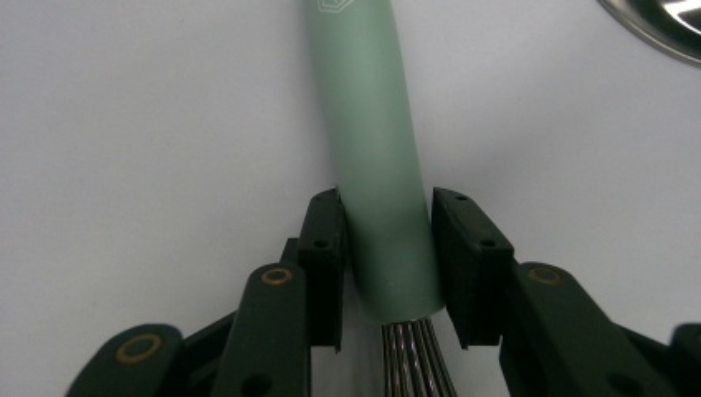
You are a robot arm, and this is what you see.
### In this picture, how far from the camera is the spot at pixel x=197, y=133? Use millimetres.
107 mm

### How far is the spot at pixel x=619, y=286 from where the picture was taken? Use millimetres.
116 mm

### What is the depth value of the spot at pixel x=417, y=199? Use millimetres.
82 mm

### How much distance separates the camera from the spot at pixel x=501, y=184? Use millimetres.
114 mm

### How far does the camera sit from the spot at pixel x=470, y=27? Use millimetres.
115 mm

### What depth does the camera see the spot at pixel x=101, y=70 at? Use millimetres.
106 mm

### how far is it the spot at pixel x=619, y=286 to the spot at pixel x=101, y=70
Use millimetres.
175 mm

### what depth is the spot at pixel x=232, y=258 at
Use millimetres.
106 mm

